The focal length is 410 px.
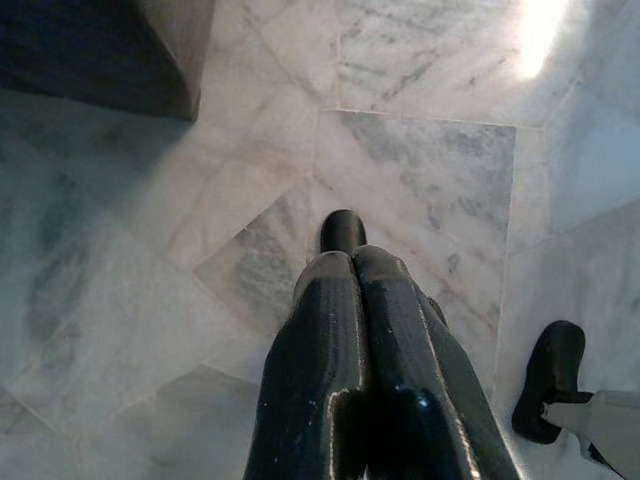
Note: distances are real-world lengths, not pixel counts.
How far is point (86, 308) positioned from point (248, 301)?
0.26 metres

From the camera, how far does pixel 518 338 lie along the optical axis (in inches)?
25.42

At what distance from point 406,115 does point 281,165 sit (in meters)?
0.21

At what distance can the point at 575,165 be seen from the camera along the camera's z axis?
25.20 inches

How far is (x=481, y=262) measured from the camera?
0.64 meters

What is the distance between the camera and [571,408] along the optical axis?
0.55m

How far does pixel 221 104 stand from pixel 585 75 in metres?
0.58

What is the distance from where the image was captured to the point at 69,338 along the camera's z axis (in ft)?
2.07

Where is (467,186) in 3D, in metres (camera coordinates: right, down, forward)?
(0.225, -0.085, 0.635)

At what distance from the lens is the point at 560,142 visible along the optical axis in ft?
2.10

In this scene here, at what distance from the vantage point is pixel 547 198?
0.64 meters

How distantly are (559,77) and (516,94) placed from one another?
0.07 metres

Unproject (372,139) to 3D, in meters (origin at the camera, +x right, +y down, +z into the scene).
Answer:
(0.074, -0.157, 0.630)

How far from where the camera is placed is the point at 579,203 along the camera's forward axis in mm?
642

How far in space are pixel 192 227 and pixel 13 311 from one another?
31.2cm

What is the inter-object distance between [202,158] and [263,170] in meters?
0.10

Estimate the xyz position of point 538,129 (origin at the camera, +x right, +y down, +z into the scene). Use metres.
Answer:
(0.339, -0.176, 0.637)

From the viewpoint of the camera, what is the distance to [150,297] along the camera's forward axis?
63.0 cm
